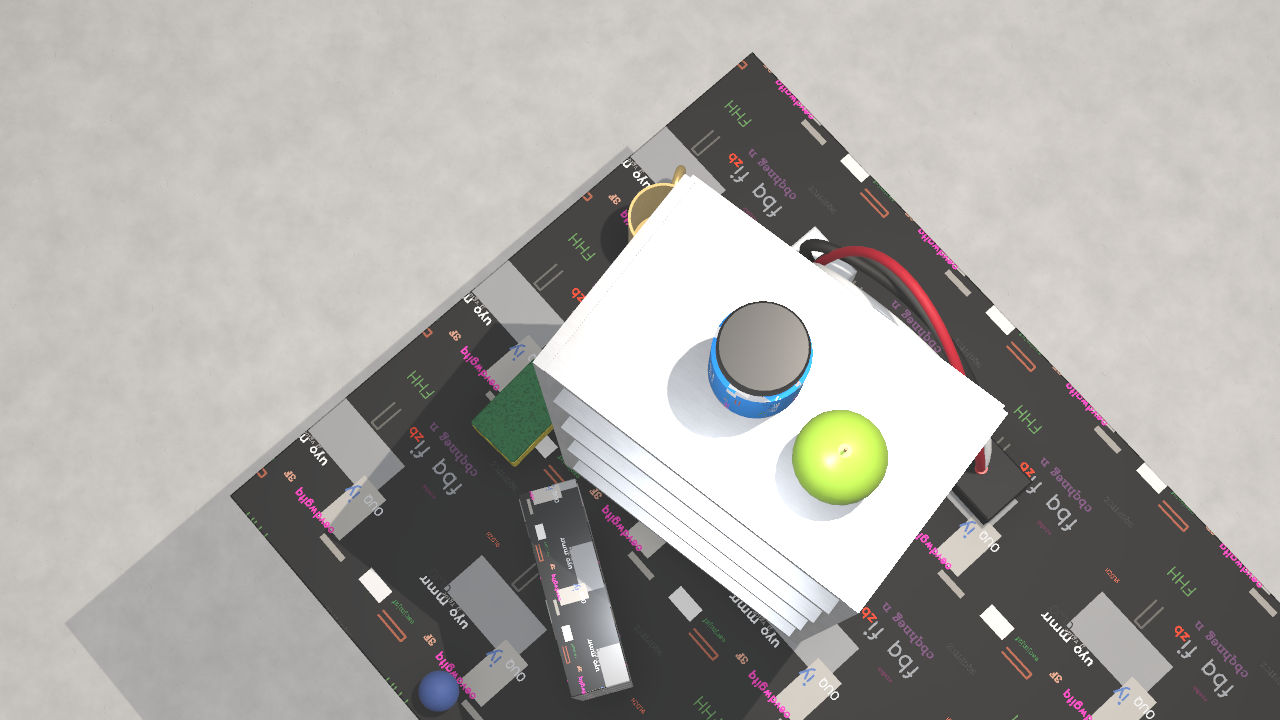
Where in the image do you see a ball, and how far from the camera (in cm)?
[438,691], 180.7 cm

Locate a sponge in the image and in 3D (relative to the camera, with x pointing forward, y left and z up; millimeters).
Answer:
(516,417), at (1872, 134, -62)

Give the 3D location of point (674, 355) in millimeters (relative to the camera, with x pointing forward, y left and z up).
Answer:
(1357, -27, 4)

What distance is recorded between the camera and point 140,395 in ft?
9.104

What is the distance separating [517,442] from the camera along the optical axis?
1.867 meters

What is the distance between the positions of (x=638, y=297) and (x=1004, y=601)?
708mm

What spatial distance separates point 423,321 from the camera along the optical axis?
2798 millimetres

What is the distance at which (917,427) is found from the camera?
134.5 cm

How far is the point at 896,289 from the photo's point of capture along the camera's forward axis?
70.09 inches

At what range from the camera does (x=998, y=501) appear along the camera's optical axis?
1.855 metres

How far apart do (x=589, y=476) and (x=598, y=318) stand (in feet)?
1.790

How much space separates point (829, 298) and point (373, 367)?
60.30 inches

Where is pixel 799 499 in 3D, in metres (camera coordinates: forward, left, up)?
(1.334, -0.123, -0.108)

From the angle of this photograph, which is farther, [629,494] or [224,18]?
[224,18]

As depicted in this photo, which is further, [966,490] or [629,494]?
[966,490]

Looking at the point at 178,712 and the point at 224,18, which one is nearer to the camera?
the point at 178,712

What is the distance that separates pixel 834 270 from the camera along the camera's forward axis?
1.850 metres

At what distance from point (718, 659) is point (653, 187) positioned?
1.674 feet

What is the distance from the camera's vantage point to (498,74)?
9.459ft
